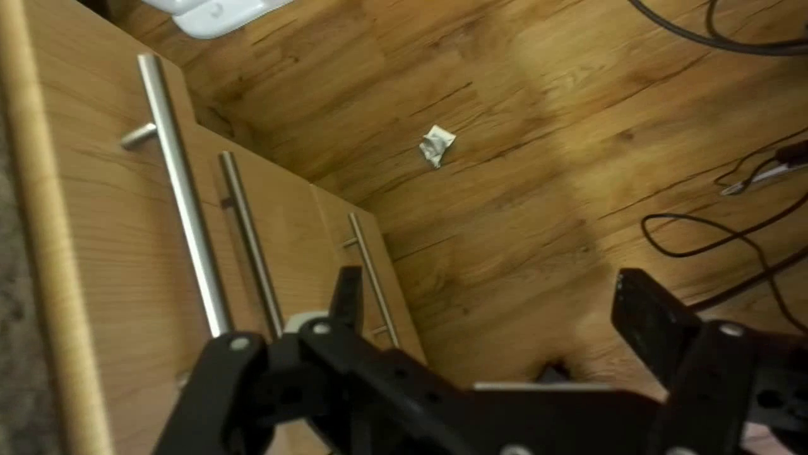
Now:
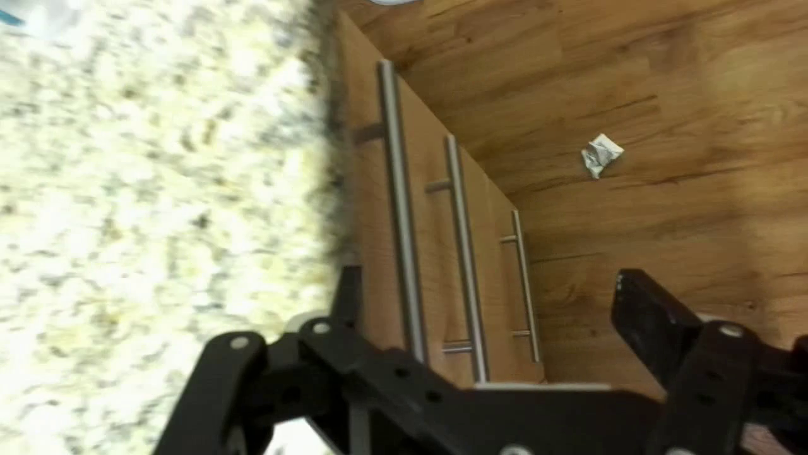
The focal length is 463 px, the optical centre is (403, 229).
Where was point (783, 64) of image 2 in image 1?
[563, 38]
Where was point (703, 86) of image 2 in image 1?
[507, 67]
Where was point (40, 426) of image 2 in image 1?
out of view
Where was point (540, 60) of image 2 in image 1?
[365, 68]
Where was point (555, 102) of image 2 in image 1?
[387, 104]
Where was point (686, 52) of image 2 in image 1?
[487, 40]
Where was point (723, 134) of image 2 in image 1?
[532, 106]
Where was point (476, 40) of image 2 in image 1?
[302, 58]
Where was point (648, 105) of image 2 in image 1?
[467, 92]
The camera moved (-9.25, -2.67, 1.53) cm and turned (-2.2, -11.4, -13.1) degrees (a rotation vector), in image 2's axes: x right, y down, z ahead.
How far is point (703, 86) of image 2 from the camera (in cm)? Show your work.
Match in image 1: (507, 67)
Lens distortion: small
Without the rotation = (507, 67) rotated by (2.2, 11.4, 13.1) degrees = (652, 75)
Parallax in x = 652 - 703 = -51 px
Pixels from centre = 652 - 403 = 249 px
Depth = (focal length × move right - pixels from centre × move ahead) / parallax = (463 × (-9.25) - 249 × 1.53) / (-51) = (-4282.75 - 380.97) / (-51) = -4663.72 / (-51) = 91.4 cm
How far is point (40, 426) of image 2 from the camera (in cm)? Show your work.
Match in image 1: out of view, so can't triangulate
Depth ≈ 20.8 cm
